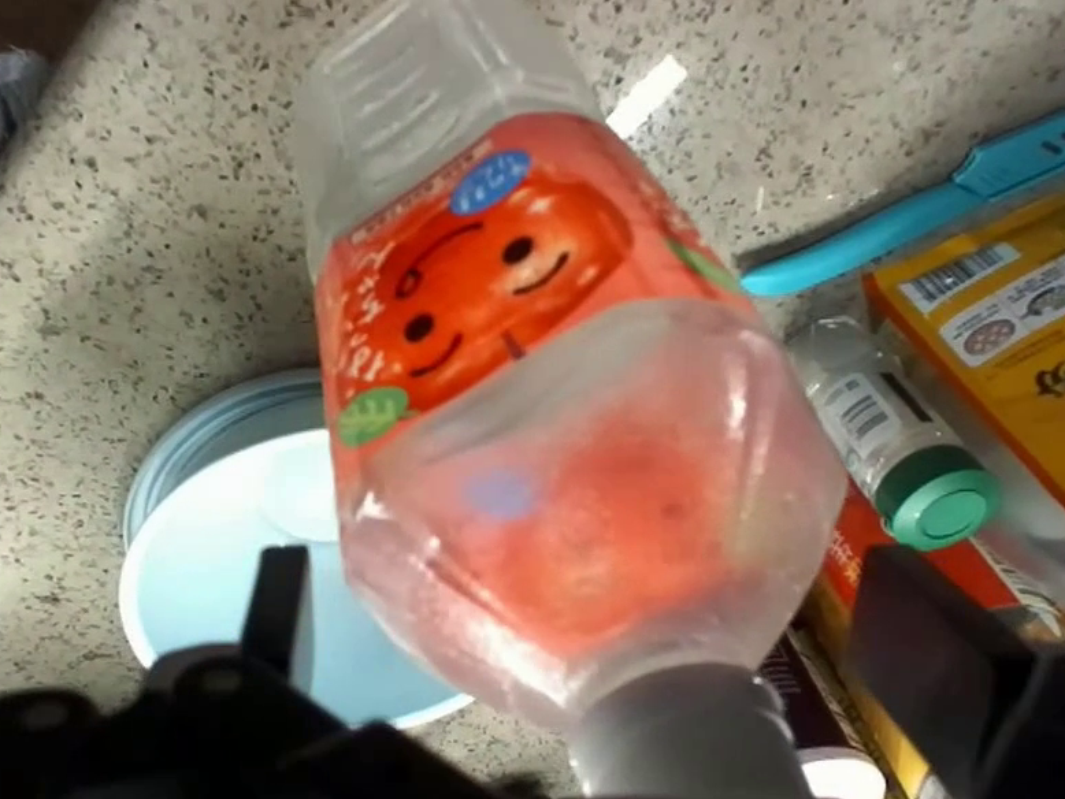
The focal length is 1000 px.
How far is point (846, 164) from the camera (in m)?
0.409
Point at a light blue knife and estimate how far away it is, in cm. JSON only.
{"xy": [1056, 142], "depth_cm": 40.9}
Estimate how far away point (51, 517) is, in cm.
47.6
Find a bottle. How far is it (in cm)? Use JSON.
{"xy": [921, 478], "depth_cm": 37.8}
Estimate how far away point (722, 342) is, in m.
0.162
